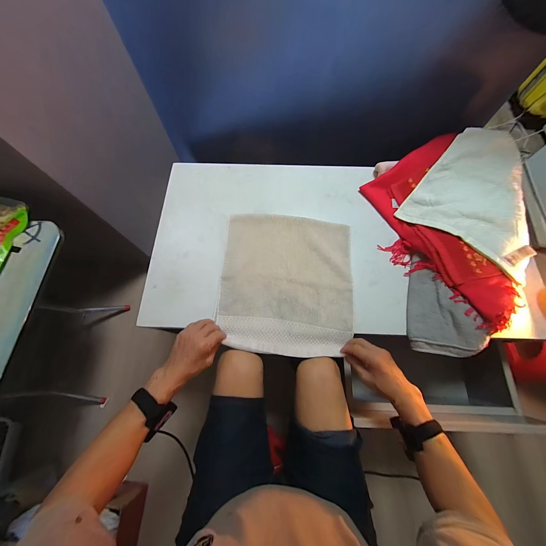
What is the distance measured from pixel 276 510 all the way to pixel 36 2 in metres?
1.039

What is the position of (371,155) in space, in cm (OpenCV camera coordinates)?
(38.3, -45.6, 88.9)

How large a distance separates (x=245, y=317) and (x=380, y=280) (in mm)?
356

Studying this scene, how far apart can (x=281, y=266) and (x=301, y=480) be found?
1.485 feet

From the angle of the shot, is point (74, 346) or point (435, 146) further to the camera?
point (74, 346)

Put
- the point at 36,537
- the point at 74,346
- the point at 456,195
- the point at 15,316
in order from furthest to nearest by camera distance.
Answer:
the point at 74,346
the point at 456,195
the point at 15,316
the point at 36,537

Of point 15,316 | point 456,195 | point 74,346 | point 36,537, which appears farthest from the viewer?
point 74,346

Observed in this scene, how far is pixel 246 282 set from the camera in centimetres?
57.3

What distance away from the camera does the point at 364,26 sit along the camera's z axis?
70.9 centimetres

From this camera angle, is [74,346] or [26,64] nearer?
[26,64]

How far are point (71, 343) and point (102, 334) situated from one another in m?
0.095

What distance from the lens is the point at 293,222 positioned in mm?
633

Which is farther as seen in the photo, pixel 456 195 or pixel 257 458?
pixel 456 195

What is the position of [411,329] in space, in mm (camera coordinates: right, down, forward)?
(318, 129, 529)

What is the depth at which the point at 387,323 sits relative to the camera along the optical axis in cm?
55.3

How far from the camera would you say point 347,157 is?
0.946m

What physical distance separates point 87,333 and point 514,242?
1.340 meters

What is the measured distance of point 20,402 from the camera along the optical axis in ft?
2.658

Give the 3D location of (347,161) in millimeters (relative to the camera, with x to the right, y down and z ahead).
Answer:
(308, -464, 954)

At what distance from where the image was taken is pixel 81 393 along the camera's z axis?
0.830 m

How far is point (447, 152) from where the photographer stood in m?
0.594

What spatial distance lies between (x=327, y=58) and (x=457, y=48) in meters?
0.381

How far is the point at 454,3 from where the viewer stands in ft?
1.914
